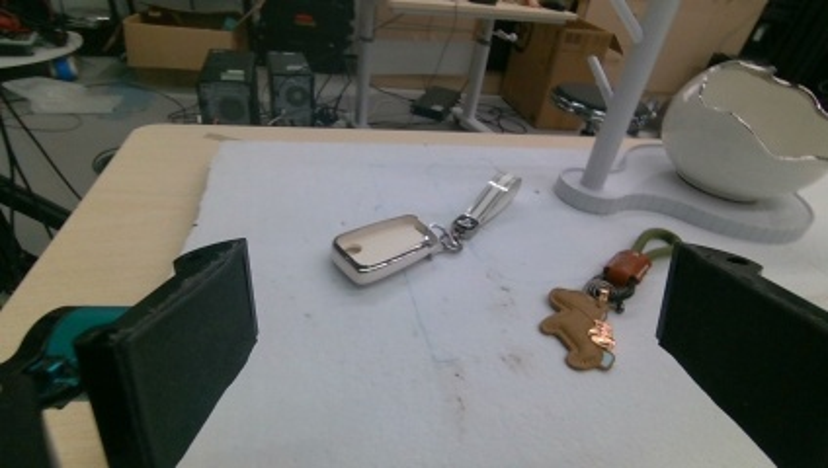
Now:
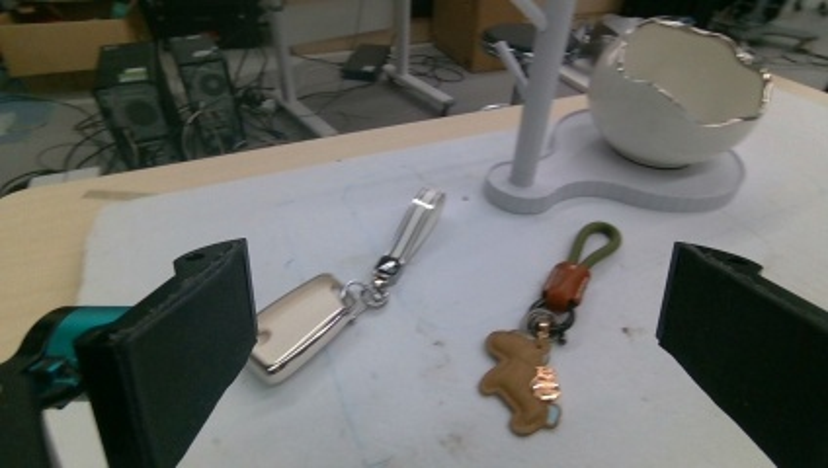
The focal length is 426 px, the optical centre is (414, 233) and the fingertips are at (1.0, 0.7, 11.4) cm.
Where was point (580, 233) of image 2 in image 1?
[644, 233]
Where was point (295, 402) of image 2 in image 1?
[376, 304]
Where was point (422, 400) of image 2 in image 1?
[487, 326]
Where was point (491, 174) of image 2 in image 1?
[563, 175]
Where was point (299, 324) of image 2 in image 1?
[386, 247]
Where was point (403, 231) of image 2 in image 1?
[480, 201]
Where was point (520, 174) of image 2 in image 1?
[591, 179]
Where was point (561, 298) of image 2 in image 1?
[622, 274]
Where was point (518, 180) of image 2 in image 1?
[589, 183]
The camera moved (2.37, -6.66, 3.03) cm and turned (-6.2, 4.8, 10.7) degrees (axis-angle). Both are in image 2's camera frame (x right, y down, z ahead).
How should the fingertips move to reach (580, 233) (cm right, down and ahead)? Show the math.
Same point in image 1: (644, 233)
Lens distortion: small
Without the rotation = (644, 233) rotated by (6.2, -4.8, -10.7) degrees = (594, 150)
Disparity in y = 150 − 233 = -83 px
Pixels from centre = 150 − 233 = -83 px
Depth = (focal length × move down − pixels from centre × move ahead) / disparity = (426 × (-6.66) − (-83) × 3.03) / (-83) = (-2837.16 − (-251.49)) / (-83) = -2585.67 / (-83) = 31.2 cm
Right of the camera ≈ 12.3 cm
Down from the camera ≈ -0.1 cm
Offset = (right, down, depth) − fingertips = (12.3, -0.1, 31.2) − (1.0, 0.7, 11.4) = (11.3, -0.8, 19.8) cm
Is that point where the fingertips would close? no
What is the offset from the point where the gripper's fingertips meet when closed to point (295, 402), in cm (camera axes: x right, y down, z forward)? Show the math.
Same point in image 1: (376, 304)
Lens distortion: small
Without the rotation = (376, 304) rotated by (6.2, -4.8, -10.7) degrees = (350, 267)
Disparity in y = 267 − 402 = -135 px
Pixels from centre = 267 − 233 = 34 px
Depth = (focal length × move down − pixels from centre × move ahead) / disparity = (426 × (-6.66) − 34 × 3.03) / (-135) = (-2837.16 − 103.02) / (-135) = -2940.18 / (-135) = 21.8 cm
Right of the camera = (x − centre x) × depth / focal length = (295 − 414) × 21.8 / 426 = -6.1 cm
Down from the camera = (y − centre y) × depth / focal length = (402 − 233) × 21.8 / 426 = 8.6 cm
Offset = (right, down, depth) − fingertips = (-6.1, 8.6, 21.8) − (1.0, 0.7, 11.4) = (-7.1, 7.9, 10.4) cm
Is that point where the fingertips would close? no
